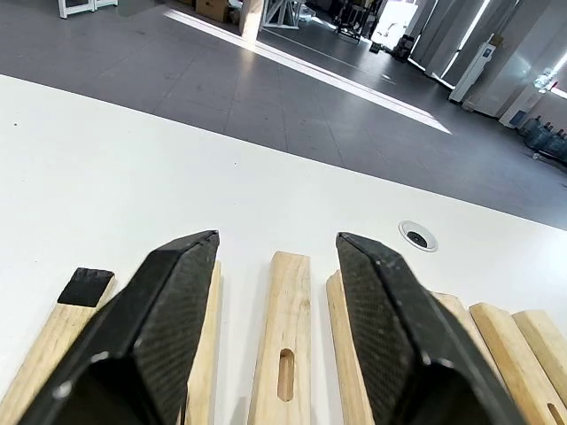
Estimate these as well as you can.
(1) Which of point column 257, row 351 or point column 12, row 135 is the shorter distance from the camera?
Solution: point column 257, row 351
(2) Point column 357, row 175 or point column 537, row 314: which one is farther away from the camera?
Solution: point column 357, row 175
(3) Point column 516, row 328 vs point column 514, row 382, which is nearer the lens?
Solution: point column 514, row 382
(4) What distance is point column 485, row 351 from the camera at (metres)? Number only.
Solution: 0.256
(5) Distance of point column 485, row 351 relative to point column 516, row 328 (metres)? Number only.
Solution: 0.048
